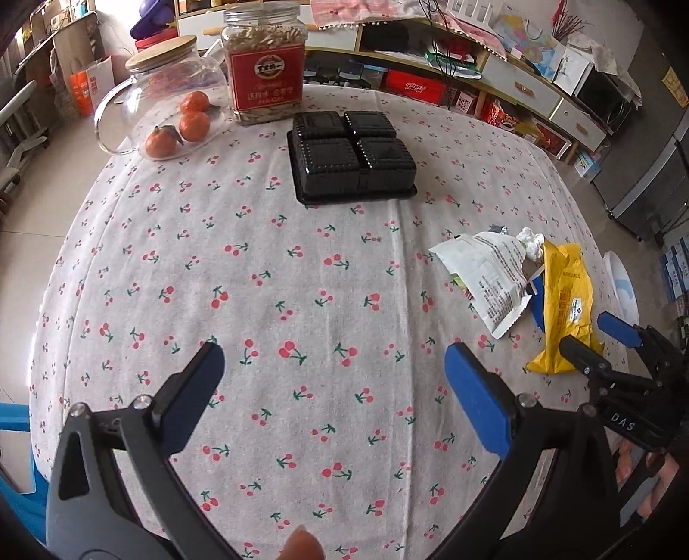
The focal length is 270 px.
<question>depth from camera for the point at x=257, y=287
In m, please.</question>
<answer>0.185 m.</answer>
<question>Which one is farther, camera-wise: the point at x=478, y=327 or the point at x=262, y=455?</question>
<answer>The point at x=478, y=327.</answer>
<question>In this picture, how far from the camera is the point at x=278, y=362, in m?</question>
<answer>0.163 m.</answer>
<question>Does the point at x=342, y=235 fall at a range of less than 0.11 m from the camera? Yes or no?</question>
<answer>No.</answer>
